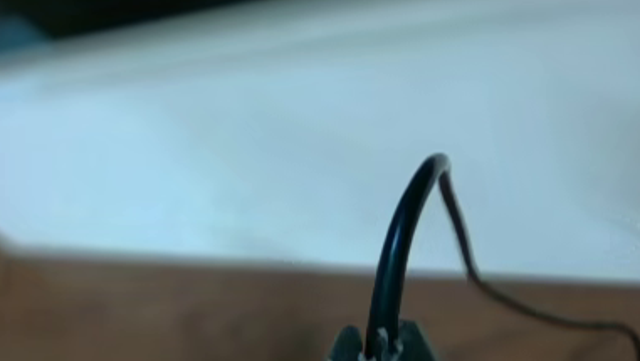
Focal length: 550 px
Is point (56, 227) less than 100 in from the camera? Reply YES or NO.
YES.

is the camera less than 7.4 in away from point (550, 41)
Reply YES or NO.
NO.

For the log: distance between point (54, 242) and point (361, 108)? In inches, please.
31.8

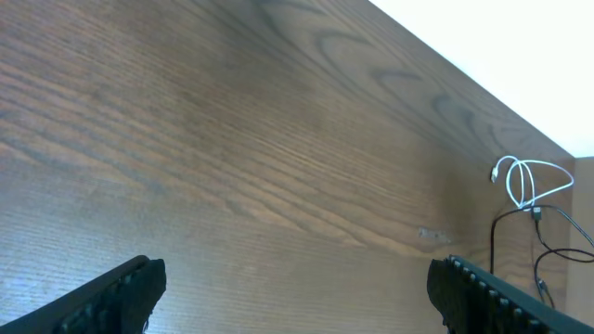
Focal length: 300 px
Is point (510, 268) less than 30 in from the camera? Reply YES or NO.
YES.

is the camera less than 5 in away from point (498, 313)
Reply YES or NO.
YES.

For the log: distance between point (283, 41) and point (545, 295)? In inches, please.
30.3

